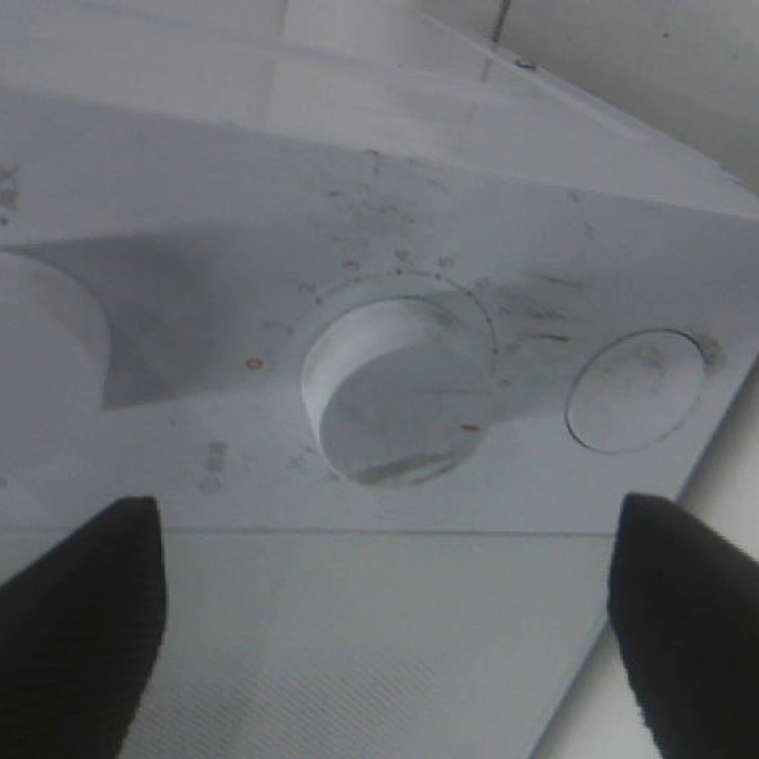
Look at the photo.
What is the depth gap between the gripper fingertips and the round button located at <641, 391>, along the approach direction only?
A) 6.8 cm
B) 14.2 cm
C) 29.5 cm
A) 6.8 cm
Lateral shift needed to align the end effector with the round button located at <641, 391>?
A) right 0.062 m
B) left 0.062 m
A) right 0.062 m
